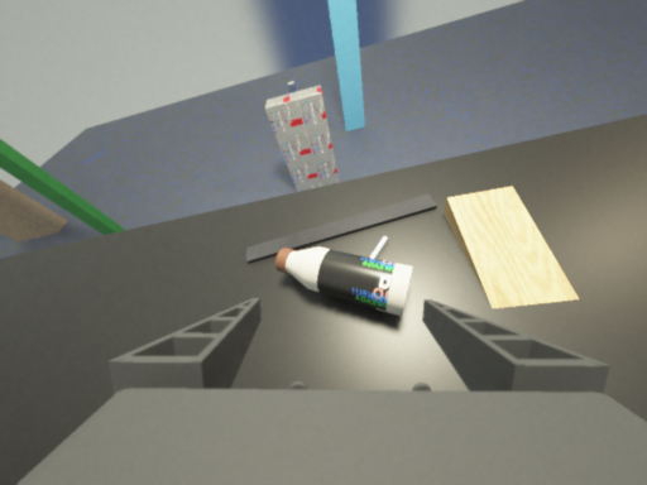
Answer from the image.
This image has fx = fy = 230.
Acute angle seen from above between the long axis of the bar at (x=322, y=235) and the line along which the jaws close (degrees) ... 12
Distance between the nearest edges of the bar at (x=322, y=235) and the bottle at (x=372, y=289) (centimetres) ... 2.1
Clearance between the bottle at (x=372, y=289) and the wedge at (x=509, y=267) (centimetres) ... 6.8
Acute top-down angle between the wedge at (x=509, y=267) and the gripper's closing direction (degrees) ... 87
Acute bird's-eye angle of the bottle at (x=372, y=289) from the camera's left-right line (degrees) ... 22
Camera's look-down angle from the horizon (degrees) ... 51
